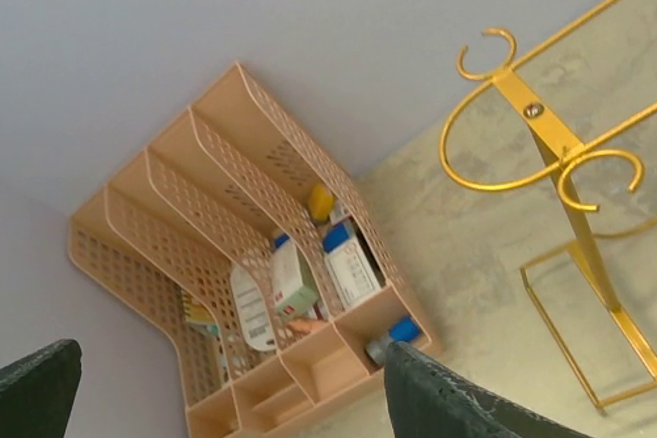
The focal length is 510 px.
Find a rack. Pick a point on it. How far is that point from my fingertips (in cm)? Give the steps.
Where the fingertips would meet: pixel (232, 351), depth ≈ 14.8 cm
Rack: pixel (197, 205), depth ≈ 68.9 cm
Forward = object depth − fingertip depth = 68.9 − 14.8 = 54.1 cm
Right of the fingertips ≈ -7.8 cm
Down from the fingertips ≈ -10.6 cm
Straight-line distance = √(forward² + right² + down²) = √(54.1² + (-7.8)² + (-10.6)²) = 55.7 cm
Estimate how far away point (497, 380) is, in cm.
54.1
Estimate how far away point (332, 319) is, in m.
0.597
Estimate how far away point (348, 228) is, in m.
0.715
